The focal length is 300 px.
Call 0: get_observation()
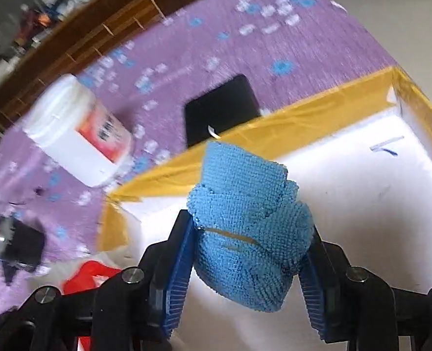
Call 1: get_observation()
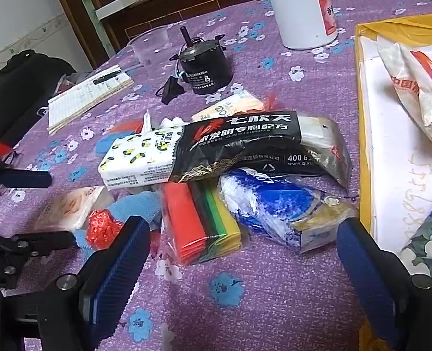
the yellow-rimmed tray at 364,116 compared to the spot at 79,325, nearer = the spot at 79,325
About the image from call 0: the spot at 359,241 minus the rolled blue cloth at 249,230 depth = 5.7 cm
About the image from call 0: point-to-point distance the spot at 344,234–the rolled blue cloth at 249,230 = 9.1 cm
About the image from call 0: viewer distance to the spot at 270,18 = 35.4 cm
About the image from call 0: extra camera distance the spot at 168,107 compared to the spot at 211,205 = 24.6 cm
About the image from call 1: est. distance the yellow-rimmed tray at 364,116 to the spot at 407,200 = 5.9 cm
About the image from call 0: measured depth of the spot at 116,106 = 42.6 cm
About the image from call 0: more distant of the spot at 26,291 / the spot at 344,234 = the spot at 26,291
